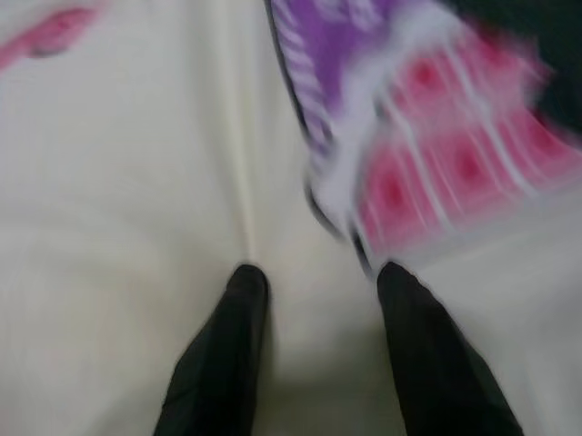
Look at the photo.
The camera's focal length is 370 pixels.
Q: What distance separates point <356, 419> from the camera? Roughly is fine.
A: Close to 9 cm.
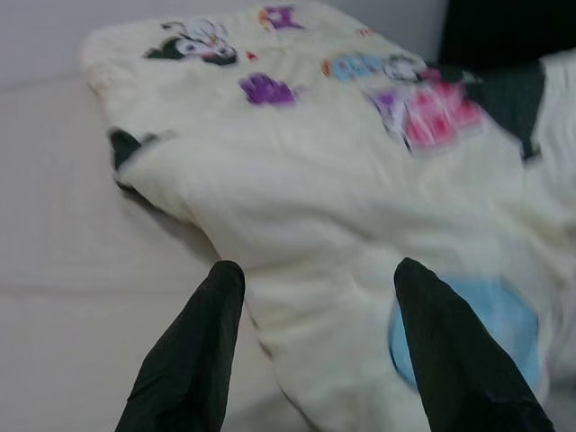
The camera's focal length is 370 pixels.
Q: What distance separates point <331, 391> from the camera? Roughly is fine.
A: Close to 24 cm.
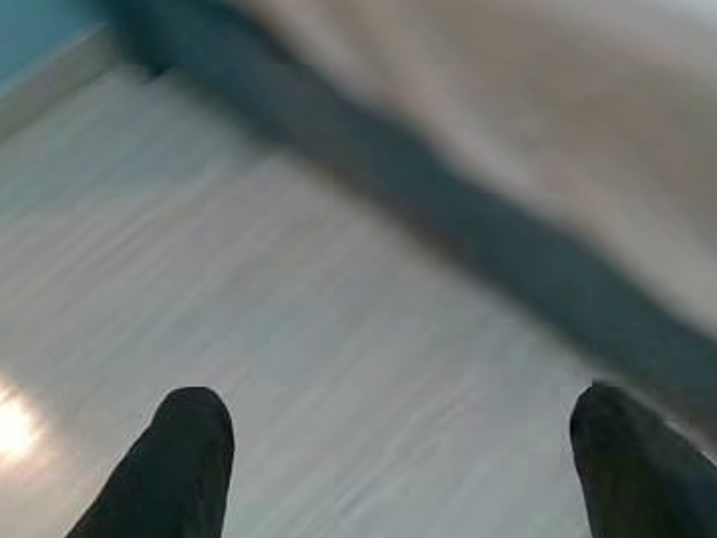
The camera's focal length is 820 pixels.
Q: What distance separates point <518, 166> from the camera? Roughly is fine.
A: Close to 67 cm.
